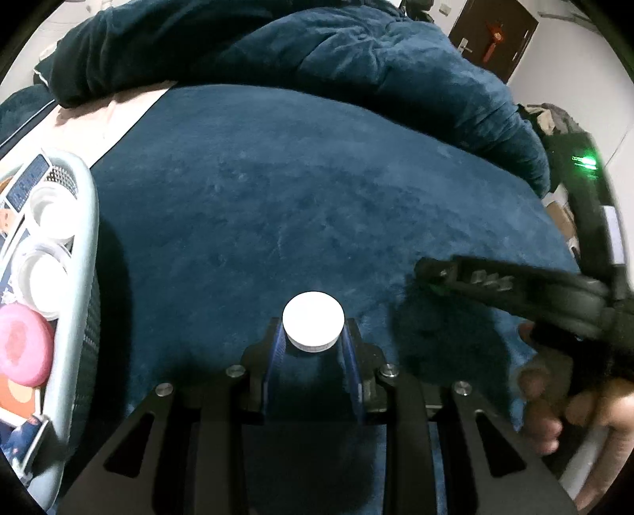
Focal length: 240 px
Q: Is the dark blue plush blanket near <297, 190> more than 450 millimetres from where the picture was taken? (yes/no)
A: no
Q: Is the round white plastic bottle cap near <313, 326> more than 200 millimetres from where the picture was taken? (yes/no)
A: no
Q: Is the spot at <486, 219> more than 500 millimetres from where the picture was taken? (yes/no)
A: no
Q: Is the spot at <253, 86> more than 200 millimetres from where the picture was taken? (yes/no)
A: yes
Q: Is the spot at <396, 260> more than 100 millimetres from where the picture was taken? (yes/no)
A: yes
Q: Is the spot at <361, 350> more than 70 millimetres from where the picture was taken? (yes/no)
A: yes
